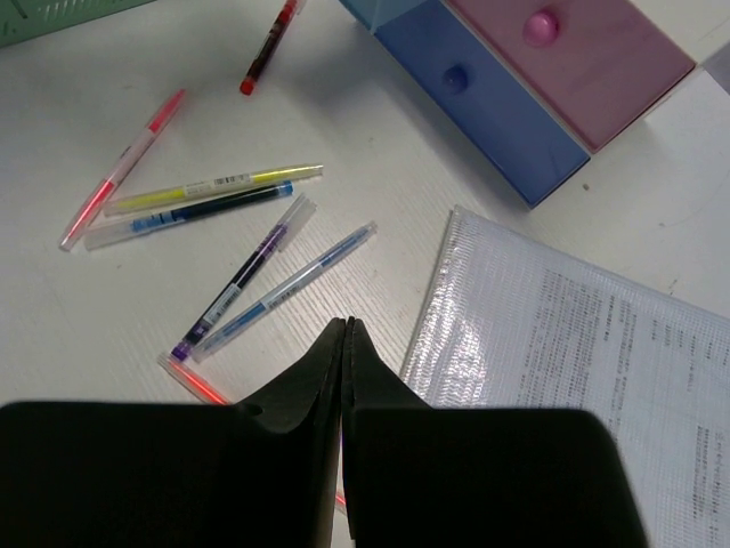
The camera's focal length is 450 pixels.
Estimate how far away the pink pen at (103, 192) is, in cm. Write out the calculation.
Real span ≈ 14.8 cm
Endpoints: (60, 248), (183, 89)
Span in the image = sqrt((183 - 60)^2 + (248 - 89)^2) = 201 px
Depth = focal length * real span / span in the image = 450 * 14.8 / 201 = 33.1 cm
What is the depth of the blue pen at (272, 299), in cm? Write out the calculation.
Real span ≈ 15.5 cm
Endpoints: (193, 358), (375, 225)
Span in the image = sqrt((375 - 193)^2 + (358 - 225)^2) = 225 px
Depth = focal length * real span / span in the image = 450 * 15.5 / 225 = 31.0 cm
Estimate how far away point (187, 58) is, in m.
0.353
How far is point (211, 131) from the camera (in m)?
0.336
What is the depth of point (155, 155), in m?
0.322
